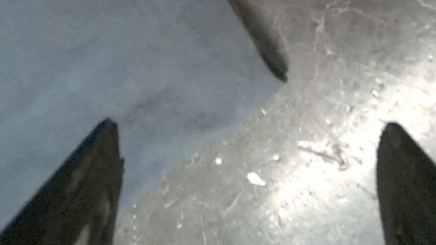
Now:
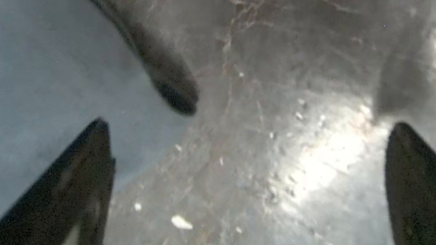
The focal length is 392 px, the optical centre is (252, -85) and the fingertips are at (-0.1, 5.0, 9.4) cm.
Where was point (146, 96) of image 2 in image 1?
[249, 60]
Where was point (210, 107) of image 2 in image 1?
[297, 78]
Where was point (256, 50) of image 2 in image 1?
[345, 33]
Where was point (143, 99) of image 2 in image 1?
[245, 62]
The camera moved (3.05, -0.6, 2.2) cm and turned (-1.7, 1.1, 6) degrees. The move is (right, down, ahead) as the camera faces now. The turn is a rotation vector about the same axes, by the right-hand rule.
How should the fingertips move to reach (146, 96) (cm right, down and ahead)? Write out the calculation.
In image 1: (249, 60)
Lens distortion: small
With the camera's turn undone = (249, 60) rotated by (1.7, -1.1, -6) degrees = (256, 47)
Parallax in x = 256 − 146 = 110 px
Pixels from centre = 256 − 252 = 4 px
Depth = (focal length × move right − pixels from centre × move ahead) / parallax = (392 × 3.05 − 4 × 2.2) / 110 = (1195.6 − 8.8) / 110 = 1186.8 / 110 = 10.8 cm
Right of the camera ≈ -2.9 cm
Down from the camera ≈ 4.7 cm
Offset = (right, down, depth) − fingertips = (-2.9, 4.7, 10.8) − (-0.1, 5.0, 9.4) = (-2.8, -0.3, 1.4) cm
Between the fingers? maybe
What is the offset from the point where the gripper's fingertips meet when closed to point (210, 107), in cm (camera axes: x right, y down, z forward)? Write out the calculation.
In image 1: (297, 78)
Lens distortion: small
With the camera's turn undone = (297, 78) rotated by (1.7, -1.1, -6) degrees = (305, 59)
Parallax in x = 305 − 210 = 95 px
Pixels from centre = 305 − 252 = 53 px
Depth = (focal length × move right − pixels from centre × move ahead) / parallax = (392 × 3.05 − 53 × 2.2) / 95 = (1195.6 − 116.6) / 95 = 1079 / 95 = 11.4 cm
Right of the camera ≈ -1.2 cm
Down from the camera ≈ 5.2 cm
Offset = (right, down, depth) − fingertips = (-1.2, 5.2, 11.4) − (-0.1, 5.0, 9.4) = (-1.1, 0.2, 2.0) cm
Between the fingers? no
